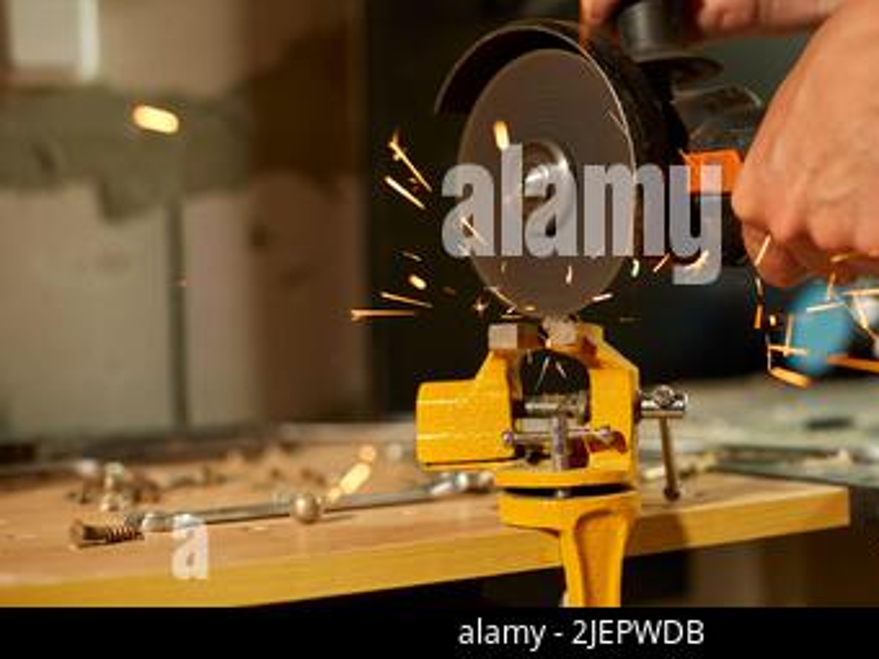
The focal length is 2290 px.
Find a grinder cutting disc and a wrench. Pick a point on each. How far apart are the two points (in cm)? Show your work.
Grinder cutting disc: at (562, 146), depth ≈ 107.4 cm
Wrench: at (306, 505), depth ≈ 114.6 cm
Gap in the image plane ≈ 21.8 cm
Depth gap = 114.6 - 107.4 = 7.2 cm
Total distance = √(gap in the image plane² + depth gap²) = √(21.8² + 7.2²) = 23.0 cm
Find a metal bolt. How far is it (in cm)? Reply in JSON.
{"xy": [102, 533], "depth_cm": 111.7}
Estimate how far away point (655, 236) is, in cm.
104.7
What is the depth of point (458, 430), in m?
1.106
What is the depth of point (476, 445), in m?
1.106
